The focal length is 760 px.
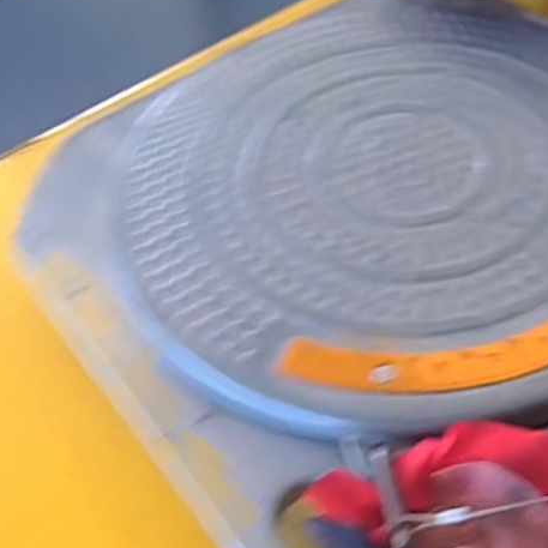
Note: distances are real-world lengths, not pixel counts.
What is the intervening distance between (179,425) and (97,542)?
385mm

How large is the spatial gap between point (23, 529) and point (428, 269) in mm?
476

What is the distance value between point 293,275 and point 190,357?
67 millimetres

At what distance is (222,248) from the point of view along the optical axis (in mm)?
409

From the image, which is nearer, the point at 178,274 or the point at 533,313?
the point at 533,313

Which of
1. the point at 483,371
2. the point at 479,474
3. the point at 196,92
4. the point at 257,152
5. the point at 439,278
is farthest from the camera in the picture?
the point at 196,92

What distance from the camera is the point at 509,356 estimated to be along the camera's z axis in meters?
0.339

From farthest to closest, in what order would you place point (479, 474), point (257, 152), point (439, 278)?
point (257, 152) → point (439, 278) → point (479, 474)

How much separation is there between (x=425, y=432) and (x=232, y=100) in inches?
10.19

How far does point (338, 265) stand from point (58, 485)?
0.422m

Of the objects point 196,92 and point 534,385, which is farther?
point 196,92

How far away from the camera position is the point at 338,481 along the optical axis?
12.20 inches

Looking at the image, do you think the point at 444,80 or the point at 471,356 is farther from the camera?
the point at 444,80

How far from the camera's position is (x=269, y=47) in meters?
0.520

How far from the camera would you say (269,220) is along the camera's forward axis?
1.371 ft

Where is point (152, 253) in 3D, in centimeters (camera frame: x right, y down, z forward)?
(-6.4, -1.1, 41.5)

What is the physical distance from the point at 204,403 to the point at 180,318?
0.045 m

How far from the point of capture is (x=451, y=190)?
41.5 centimetres

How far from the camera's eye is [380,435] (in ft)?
1.082

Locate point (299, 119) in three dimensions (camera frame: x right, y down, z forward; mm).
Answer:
(16, -96, 469)

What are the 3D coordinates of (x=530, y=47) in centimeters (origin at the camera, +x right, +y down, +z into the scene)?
(16.9, -14.9, 48.4)

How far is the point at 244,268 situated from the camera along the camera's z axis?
15.63 inches

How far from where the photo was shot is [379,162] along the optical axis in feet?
1.434
